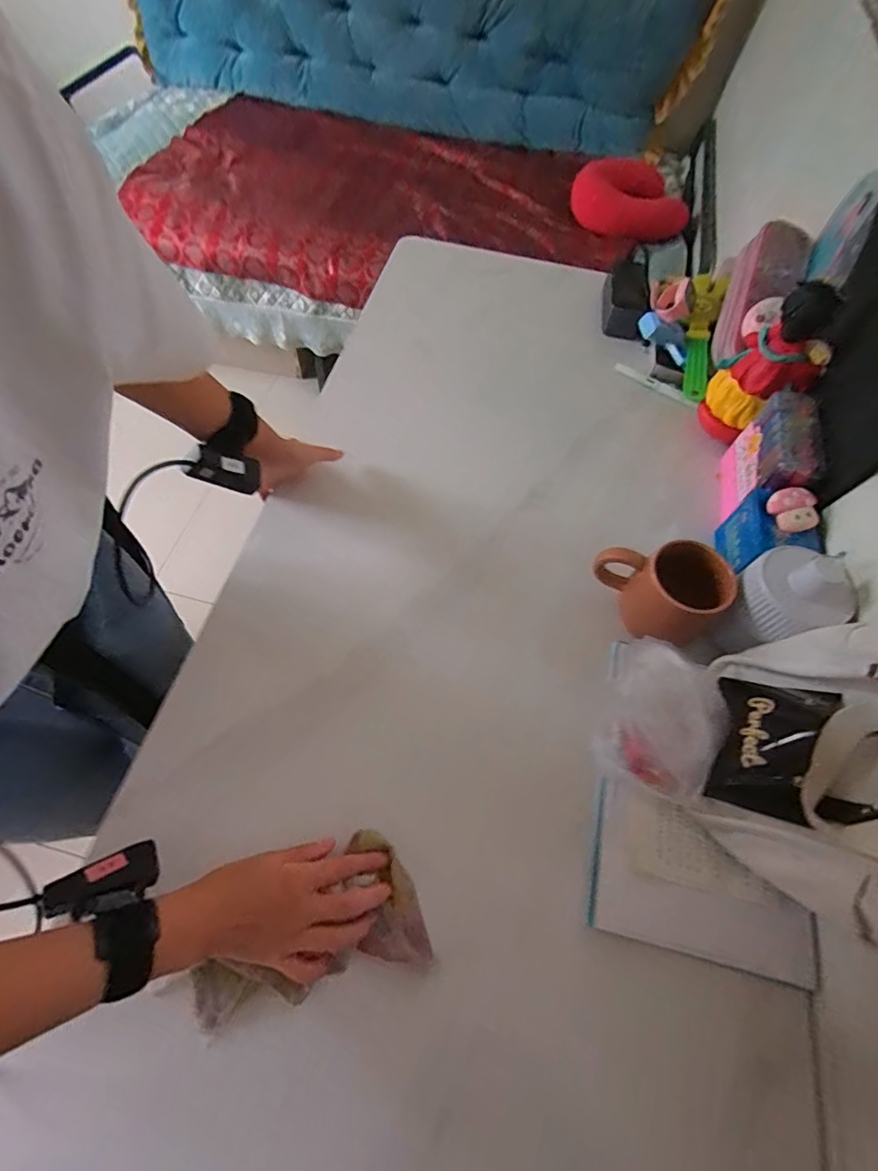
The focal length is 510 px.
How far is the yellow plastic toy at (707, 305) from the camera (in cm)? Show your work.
Opposite edges: (710, 275), (694, 337)
Actual size ≈ 9.4 cm
Size in the image = sqrt((710 - 694)^2 + (337 - 275)^2) = 64 px
Depth = focal length * actual size / size in the image = 510 * 9.4 / 64 = 74.9 cm
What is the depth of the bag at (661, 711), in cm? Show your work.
Opposite edges: (675, 649), (645, 785)
Actual size ≈ 12.6 cm
Size in the image = sqrt((675 - 645)^2 + (785 - 649)^2) = 139 px
Depth = focal length * actual size / size in the image = 510 * 12.6 / 139 = 46.2 cm
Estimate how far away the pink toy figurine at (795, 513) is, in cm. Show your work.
Opposite edges: (766, 512), (818, 512)
Actual size ≈ 5.4 cm
Size in the image = 818 - 766 = 52 px
Depth = focal length * actual size / size in the image = 510 * 5.4 / 52 = 53.0 cm
